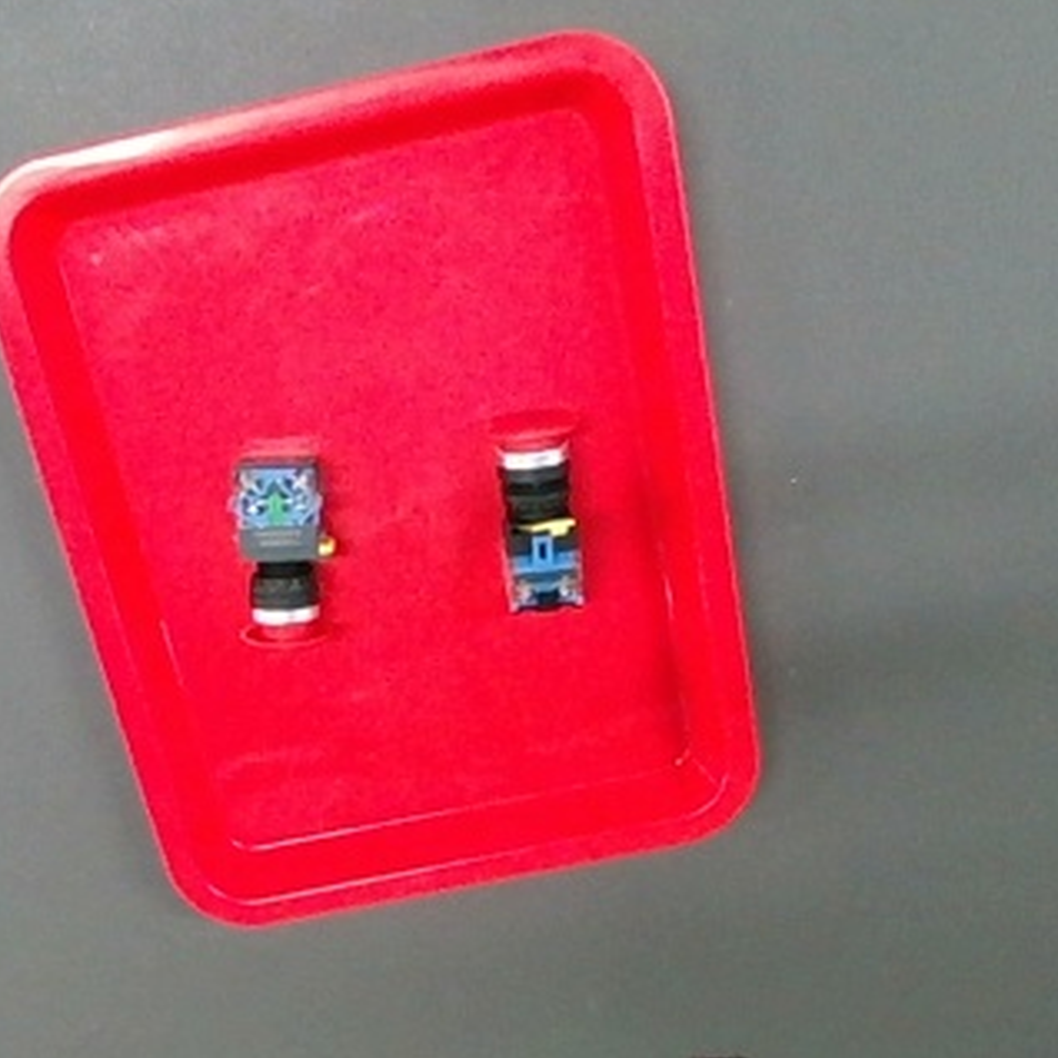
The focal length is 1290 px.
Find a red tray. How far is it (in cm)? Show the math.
Location: (380, 271)
Opposite edges: (302, 98), (487, 878)
Apparent size = sqrt((487 - 302)**2 + (878 - 98)**2) = 802 px
Physical size ~ 33.3 cm
Depth = focal length * physical size / apparent size = 1290 * 33.3 / 802 = 53.6 cm
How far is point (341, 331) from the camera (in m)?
0.521
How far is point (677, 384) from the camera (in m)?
0.506
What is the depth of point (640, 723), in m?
0.581
